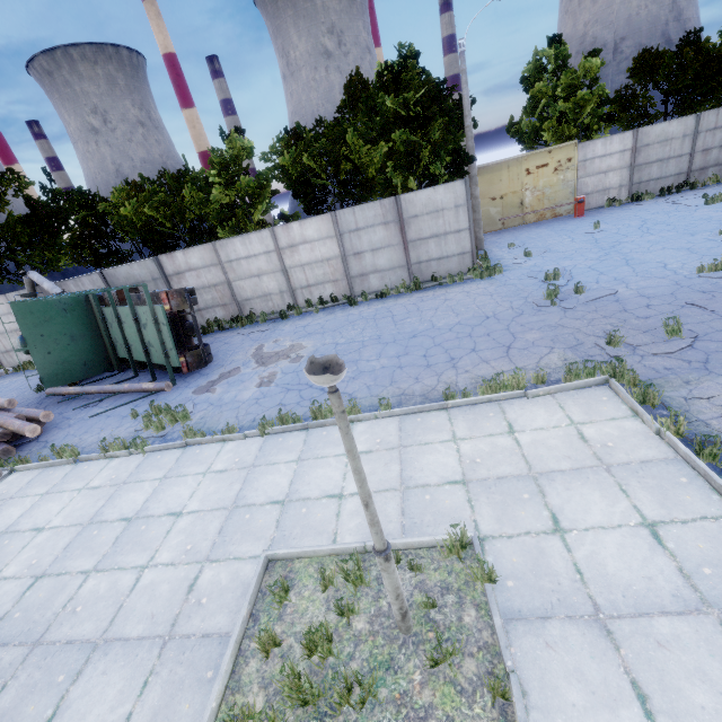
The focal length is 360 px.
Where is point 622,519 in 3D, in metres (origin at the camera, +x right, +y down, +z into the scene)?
(3.27, 1.98, 4.52)

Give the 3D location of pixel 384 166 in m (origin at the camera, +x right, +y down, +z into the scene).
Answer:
(1.08, -9.09, 16.86)

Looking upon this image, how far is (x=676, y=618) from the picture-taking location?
139 inches

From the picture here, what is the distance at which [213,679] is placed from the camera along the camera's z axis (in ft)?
13.1

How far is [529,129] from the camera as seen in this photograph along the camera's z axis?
32062mm

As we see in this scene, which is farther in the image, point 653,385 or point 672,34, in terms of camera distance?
point 672,34

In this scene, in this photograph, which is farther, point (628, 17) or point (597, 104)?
point (628, 17)

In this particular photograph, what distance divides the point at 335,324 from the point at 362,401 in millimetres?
5977

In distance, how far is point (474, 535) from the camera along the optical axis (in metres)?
4.63

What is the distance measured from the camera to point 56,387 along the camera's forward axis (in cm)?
1303

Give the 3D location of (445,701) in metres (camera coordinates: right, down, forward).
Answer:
(0.79, 3.18, 3.38)

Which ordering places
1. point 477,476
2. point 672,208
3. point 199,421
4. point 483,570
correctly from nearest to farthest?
point 483,570, point 477,476, point 199,421, point 672,208

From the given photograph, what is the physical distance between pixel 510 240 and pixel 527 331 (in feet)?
39.3

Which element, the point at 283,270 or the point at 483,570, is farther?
the point at 283,270

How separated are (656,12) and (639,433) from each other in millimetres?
99637

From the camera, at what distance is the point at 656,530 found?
430 cm

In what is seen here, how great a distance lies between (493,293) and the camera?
42.0ft

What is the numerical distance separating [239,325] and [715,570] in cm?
1609

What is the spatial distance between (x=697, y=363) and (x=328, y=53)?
298ft

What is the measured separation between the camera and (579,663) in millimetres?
3363

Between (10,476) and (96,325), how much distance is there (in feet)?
23.7

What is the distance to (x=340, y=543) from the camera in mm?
5156

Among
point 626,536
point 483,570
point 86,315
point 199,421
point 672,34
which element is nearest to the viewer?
point 483,570
